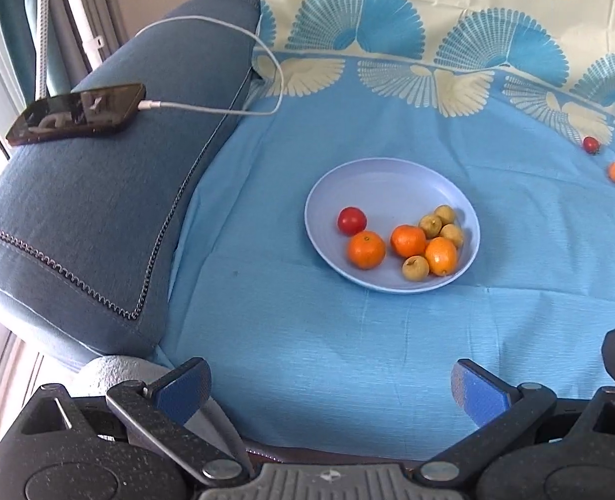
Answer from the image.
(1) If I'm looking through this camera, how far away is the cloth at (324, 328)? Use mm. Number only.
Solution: 334
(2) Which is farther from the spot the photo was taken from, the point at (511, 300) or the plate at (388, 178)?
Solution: plate at (388, 178)
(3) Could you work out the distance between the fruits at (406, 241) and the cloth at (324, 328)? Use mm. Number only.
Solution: 118
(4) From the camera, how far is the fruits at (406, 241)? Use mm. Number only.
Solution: 357
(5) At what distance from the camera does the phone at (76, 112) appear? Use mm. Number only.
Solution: 297
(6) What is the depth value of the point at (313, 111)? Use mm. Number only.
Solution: 546
